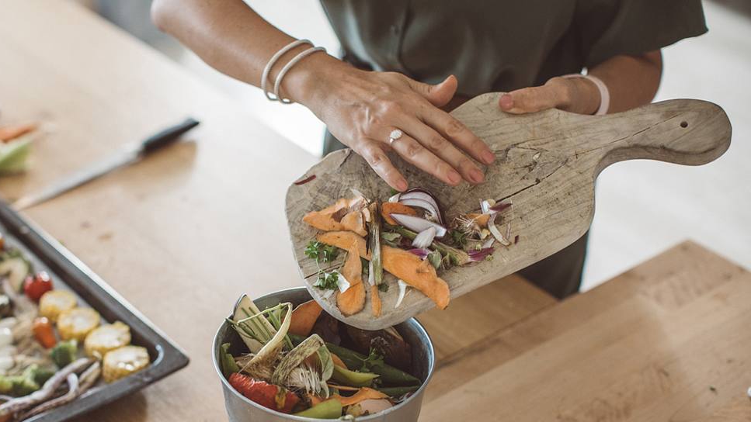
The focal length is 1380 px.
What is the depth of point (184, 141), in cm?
182.6
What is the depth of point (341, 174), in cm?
125.2
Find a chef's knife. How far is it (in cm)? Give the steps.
Position in the image: (108, 163)
Edges: (15, 208), (197, 122)
Size in the image = √((197 - 15)² + (208 - 122)²) = 201 px
True size ≈ 25.8 cm
Distance from the camera = focal length × true size / size in the image = 1380 × 25.8 / 201 = 177.1 cm
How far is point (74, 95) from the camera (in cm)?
196.0
